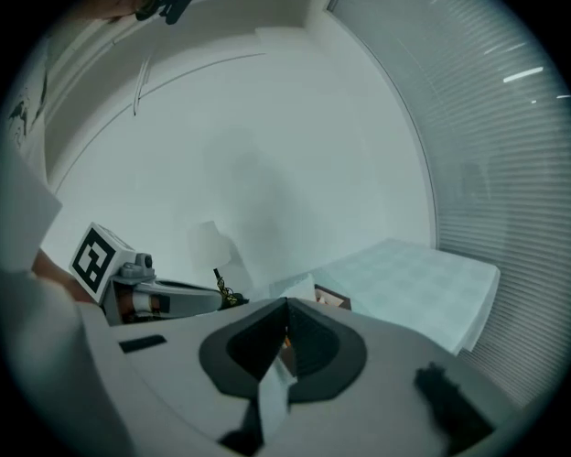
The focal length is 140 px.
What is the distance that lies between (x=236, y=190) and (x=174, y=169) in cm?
35.6

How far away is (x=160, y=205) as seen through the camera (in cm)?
56.6

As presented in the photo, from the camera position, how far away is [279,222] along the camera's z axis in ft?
2.15

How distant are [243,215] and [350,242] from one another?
570 mm

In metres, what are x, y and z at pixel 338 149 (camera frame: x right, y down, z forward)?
(0.282, -0.424, 0.658)

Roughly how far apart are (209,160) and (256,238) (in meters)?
0.45

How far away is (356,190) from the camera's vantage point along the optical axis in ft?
2.27

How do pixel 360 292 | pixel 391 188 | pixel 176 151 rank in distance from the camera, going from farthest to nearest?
1. pixel 391 188
2. pixel 176 151
3. pixel 360 292

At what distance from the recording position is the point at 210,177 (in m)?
0.59

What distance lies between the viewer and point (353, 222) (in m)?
0.71

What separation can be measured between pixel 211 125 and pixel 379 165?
3.033 ft

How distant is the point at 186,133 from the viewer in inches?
21.44

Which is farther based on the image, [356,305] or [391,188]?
[391,188]

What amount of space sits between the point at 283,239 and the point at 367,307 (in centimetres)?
44.9

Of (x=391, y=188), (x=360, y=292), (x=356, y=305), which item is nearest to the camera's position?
(x=356, y=305)

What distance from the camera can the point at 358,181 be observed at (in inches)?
27.14

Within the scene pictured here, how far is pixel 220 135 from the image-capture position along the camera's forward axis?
0.57m

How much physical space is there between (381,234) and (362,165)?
1.401 feet

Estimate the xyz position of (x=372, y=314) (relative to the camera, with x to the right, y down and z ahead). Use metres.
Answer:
(0.246, 0.245, 0.316)

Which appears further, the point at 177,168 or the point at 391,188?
the point at 391,188

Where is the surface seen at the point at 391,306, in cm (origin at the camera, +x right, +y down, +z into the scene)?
(30.8, 22.9, 31.3)

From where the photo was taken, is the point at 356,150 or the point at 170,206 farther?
the point at 356,150

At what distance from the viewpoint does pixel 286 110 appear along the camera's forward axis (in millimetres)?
602
